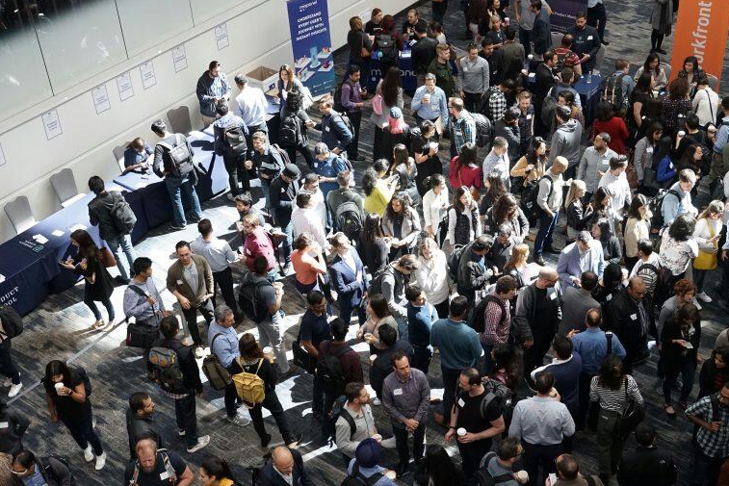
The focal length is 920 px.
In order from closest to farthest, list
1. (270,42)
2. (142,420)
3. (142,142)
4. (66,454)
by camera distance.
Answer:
(142,420) < (66,454) < (142,142) < (270,42)

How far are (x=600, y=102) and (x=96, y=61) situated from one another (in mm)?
6292

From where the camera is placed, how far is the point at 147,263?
27.4 feet

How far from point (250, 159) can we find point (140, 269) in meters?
3.72

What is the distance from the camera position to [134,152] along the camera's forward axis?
1136 centimetres

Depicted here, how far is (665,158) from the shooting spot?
33.4 ft

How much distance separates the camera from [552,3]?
1460 centimetres

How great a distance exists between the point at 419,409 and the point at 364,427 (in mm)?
605

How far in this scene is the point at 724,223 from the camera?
359 inches

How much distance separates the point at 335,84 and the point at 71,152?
4491 millimetres

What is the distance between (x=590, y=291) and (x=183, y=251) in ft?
12.3

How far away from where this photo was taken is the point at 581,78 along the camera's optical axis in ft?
41.0

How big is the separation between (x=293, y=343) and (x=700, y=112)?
5.74 m

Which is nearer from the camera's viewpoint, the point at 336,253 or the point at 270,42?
the point at 336,253

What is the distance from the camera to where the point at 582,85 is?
12.3m

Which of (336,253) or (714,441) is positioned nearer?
(714,441)

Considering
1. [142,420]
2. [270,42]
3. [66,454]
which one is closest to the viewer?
[142,420]

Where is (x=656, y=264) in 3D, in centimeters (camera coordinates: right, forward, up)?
(263, 825, -19)

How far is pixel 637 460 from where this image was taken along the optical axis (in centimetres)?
651

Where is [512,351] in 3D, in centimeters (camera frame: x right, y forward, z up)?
(119, 738, -87)

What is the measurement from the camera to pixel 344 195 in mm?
9531

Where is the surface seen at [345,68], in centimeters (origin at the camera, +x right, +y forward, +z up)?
(-31, 1502, 285)

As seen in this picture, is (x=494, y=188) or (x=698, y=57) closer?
(x=494, y=188)
